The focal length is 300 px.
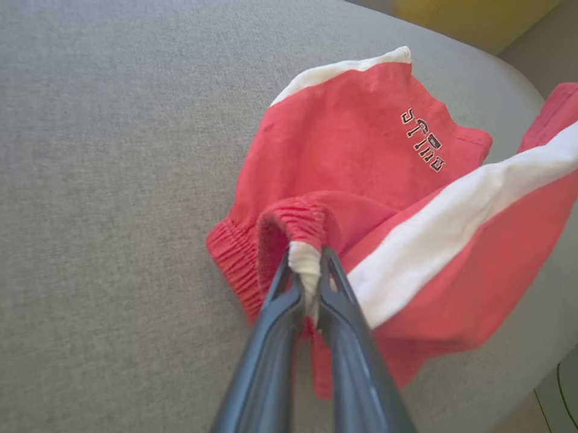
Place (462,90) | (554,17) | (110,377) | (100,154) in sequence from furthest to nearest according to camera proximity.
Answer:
1. (554,17)
2. (462,90)
3. (100,154)
4. (110,377)

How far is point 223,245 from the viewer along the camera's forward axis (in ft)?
0.500

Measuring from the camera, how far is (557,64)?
1.954 feet

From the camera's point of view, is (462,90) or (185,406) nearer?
(185,406)

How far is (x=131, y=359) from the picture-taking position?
137 mm

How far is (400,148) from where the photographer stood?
0.231m

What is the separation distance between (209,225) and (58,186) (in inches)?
2.93

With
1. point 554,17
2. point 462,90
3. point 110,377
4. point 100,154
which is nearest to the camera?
point 110,377

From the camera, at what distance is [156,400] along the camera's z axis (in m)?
0.136

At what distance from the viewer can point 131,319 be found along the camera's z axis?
14.2 centimetres

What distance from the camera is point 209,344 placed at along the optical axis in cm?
15.1

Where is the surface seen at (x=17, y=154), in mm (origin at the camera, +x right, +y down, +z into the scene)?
(-134, -31, 148)

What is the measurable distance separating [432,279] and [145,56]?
8.51 inches

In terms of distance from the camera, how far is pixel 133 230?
0.508 ft

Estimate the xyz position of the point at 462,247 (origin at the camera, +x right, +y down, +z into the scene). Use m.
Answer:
(0.072, 0.013, 0.118)

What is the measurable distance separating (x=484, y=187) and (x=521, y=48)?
0.816 meters

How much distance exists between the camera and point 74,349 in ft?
0.430

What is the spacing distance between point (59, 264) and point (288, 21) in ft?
0.868

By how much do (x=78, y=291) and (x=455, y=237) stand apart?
167mm

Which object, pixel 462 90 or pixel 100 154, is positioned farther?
pixel 462 90

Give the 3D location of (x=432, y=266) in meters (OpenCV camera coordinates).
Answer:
(0.055, 0.019, 0.110)

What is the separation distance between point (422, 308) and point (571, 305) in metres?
0.333

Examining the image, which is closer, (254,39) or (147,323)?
(147,323)
